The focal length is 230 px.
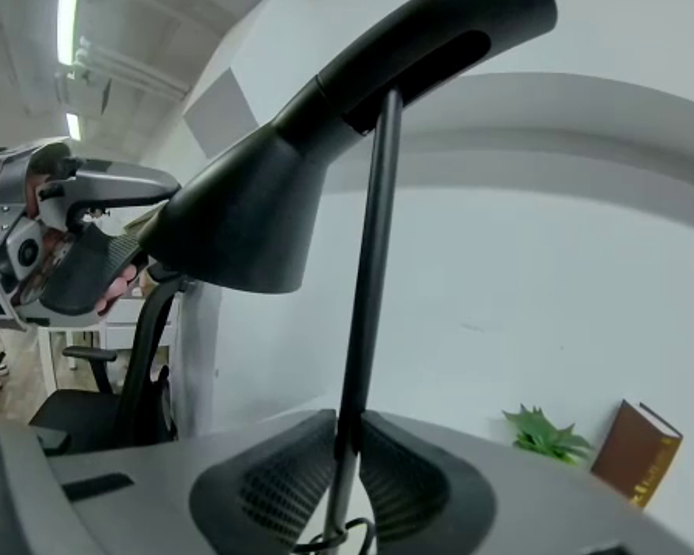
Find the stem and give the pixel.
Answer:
(366,287)

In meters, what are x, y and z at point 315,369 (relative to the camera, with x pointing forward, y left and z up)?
(0.607, 0.087, -0.252)

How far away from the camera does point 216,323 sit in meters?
0.599

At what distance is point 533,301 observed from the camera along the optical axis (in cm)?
35.7

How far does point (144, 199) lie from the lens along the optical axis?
0.131m

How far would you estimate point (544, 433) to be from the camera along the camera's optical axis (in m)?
0.275

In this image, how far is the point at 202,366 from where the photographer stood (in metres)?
0.632

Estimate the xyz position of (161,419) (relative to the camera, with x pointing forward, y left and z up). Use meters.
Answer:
(0.517, 0.557, -0.416)

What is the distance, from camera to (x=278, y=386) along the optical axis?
26.89 inches

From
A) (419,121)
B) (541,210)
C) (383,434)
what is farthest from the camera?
(419,121)

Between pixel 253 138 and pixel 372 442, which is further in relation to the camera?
pixel 253 138

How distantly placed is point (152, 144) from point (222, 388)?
3604mm

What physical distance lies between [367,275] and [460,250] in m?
0.411

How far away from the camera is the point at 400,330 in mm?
490

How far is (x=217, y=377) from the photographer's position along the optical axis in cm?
59.6

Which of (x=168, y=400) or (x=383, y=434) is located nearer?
(x=383, y=434)

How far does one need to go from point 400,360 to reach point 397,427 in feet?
1.387

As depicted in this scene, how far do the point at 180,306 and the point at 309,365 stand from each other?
0.566 meters
